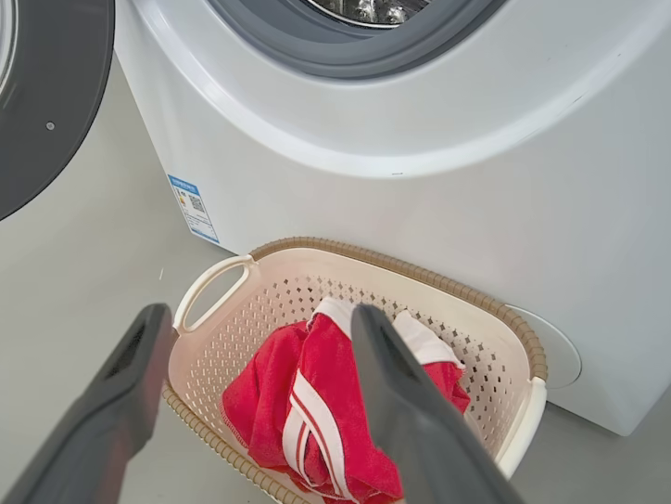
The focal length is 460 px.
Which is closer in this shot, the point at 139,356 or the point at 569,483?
the point at 139,356

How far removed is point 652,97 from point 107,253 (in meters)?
0.728

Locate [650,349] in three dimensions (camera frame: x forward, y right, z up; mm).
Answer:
(364, 218, -68)

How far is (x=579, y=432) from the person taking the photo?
0.463 m

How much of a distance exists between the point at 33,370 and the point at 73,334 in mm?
71

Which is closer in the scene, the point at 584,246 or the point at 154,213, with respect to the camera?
the point at 584,246

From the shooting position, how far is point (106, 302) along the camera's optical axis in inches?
25.58

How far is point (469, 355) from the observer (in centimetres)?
43.8

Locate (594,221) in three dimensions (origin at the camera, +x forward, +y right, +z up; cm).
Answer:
(32.3, 16.1, 1.9)

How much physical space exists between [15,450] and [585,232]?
618 millimetres

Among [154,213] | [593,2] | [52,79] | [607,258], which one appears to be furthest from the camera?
[154,213]

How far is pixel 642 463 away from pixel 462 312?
0.661 ft

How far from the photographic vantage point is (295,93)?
1.382 feet

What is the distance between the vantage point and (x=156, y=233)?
0.748m

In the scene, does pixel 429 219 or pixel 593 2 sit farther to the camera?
pixel 429 219

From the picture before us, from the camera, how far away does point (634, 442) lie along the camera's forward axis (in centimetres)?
45.4

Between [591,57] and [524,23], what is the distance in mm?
43

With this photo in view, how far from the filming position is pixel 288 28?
39.8 centimetres

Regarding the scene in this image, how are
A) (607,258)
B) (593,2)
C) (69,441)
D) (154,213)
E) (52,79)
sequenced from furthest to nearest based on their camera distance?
1. (154,213)
2. (52,79)
3. (607,258)
4. (593,2)
5. (69,441)

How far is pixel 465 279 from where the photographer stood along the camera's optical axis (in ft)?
1.388

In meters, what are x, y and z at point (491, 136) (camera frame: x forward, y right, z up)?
(0.335, 0.104, 0.078)

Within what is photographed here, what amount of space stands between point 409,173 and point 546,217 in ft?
0.333

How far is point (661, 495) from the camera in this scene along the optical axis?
1.386ft
